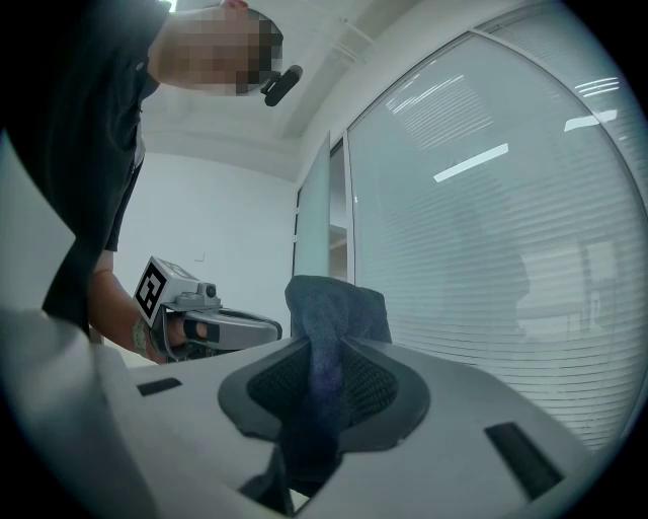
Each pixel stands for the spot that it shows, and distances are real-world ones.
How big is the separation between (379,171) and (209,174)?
1.642 metres

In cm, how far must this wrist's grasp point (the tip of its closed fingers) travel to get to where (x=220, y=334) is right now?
10.5

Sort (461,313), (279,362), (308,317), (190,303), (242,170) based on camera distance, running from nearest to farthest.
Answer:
1. (279,362)
2. (308,317)
3. (190,303)
4. (461,313)
5. (242,170)

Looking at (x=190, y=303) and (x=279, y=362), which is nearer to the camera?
(x=279, y=362)

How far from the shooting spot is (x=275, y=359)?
7.1 centimetres

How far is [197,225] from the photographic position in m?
1.161

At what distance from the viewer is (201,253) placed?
1163 mm

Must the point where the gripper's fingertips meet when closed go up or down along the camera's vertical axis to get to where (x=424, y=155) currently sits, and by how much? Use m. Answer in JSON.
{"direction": "up", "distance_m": 0.449}

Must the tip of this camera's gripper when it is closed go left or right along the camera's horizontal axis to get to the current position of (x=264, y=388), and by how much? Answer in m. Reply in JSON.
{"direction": "left", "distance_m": 0.023}

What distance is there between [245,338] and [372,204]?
725mm

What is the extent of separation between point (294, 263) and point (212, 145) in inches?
68.29

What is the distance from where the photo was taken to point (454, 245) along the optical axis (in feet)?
1.238

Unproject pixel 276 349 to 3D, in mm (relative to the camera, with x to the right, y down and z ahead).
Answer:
(-30, 56, 85)

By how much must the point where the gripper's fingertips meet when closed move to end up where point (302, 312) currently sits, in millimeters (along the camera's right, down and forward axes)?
(-10, -14, 1)

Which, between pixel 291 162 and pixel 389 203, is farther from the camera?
pixel 291 162

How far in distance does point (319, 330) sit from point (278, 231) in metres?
1.557

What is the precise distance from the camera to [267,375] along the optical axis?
0.202 feet

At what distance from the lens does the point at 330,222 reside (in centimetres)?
78.0

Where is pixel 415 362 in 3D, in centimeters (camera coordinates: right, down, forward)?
(4.5, 5.1, 6.0)

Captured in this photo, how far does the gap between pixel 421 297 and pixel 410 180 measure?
0.441 meters

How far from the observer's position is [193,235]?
1.136 metres

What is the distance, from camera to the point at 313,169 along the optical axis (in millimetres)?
1194

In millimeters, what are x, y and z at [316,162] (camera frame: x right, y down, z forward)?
(-70, -779, 1118)

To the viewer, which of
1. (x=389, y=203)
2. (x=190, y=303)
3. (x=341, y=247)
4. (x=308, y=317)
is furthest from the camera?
(x=341, y=247)

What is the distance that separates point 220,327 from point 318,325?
0.352 ft

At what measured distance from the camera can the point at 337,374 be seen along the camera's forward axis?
97 millimetres

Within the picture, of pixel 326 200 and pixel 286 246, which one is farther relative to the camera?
pixel 286 246
